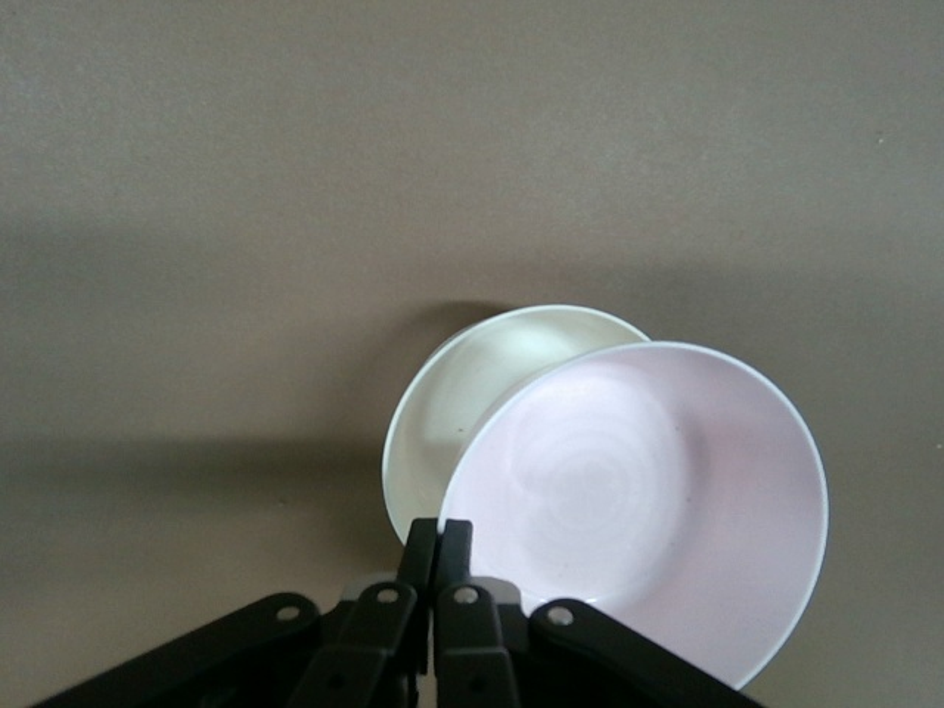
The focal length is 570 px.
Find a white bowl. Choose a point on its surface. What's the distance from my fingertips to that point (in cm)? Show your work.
Where the fingertips would meet: pixel (440, 576), depth ≈ 16.4 cm
White bowl: pixel (503, 350), depth ≈ 22.6 cm
Forward = object depth - fingertip depth = 22.6 - 16.4 = 6.2 cm
Right of the fingertips ≈ 2.1 cm
Down from the fingertips ≈ -6.6 cm
Straight-line distance = sqrt(forward^2 + right^2 + down^2) = sqrt(6.2^2 + 2.1^2 + (-6.6)^2) = 9.3 cm
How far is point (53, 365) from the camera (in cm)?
20.5
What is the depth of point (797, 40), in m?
0.231
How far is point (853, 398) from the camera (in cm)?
27.9
